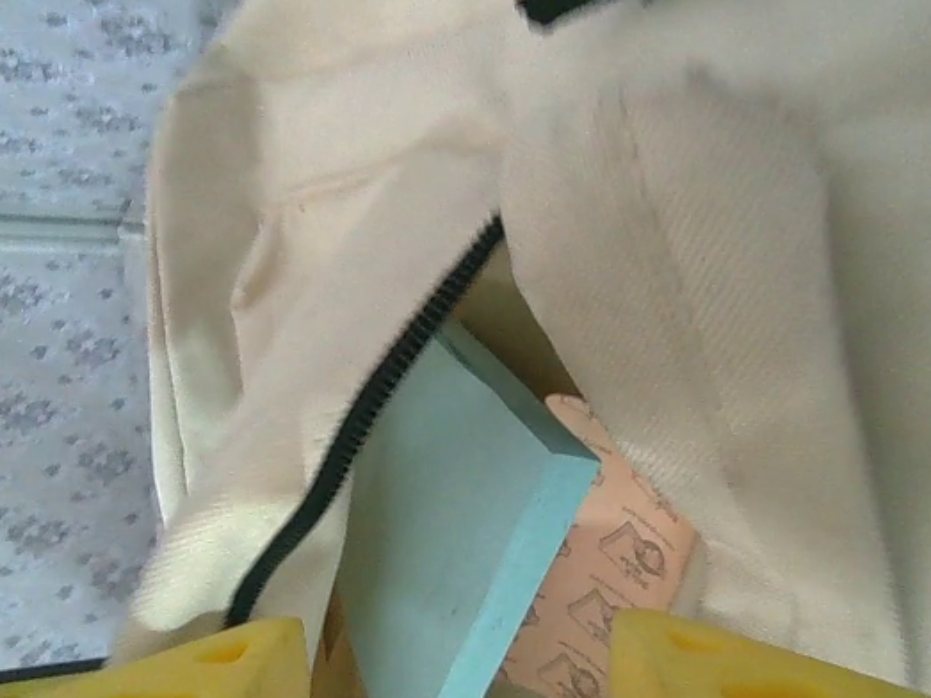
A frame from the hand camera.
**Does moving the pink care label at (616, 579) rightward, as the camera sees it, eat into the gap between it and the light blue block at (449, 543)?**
no

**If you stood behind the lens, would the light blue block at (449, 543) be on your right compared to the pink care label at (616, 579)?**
no

